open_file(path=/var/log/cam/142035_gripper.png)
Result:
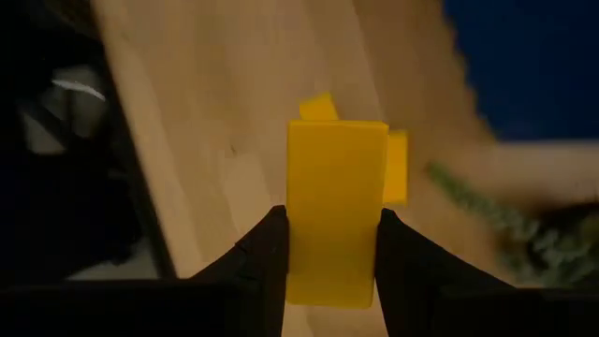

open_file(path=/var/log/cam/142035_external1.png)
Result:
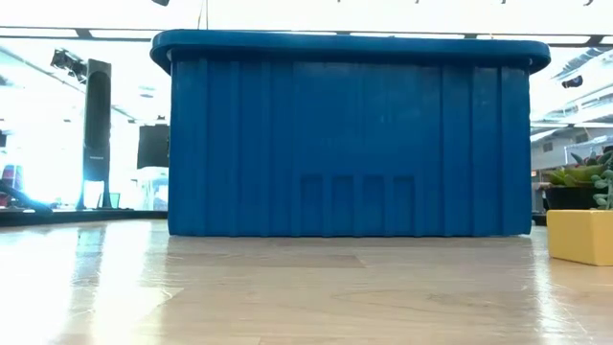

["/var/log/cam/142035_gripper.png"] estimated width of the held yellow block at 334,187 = 0.03 m.
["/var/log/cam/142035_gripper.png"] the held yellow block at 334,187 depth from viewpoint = 0.09 m.
